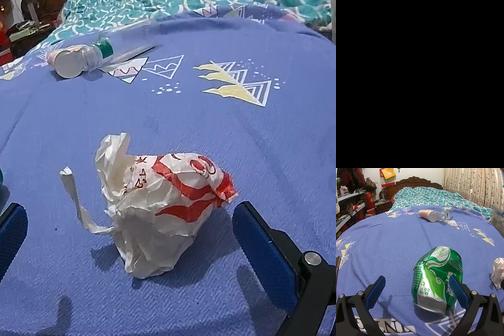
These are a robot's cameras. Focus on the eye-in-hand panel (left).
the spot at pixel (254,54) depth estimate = 36.6 centimeters
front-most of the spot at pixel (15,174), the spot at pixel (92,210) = the spot at pixel (92,210)
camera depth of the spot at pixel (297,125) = 21.8 centimeters
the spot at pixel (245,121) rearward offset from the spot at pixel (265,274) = 15.0 centimeters
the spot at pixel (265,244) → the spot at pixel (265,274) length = 1.2 centimeters
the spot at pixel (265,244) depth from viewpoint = 8.6 centimeters
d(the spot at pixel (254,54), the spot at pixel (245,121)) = 20.5 centimeters
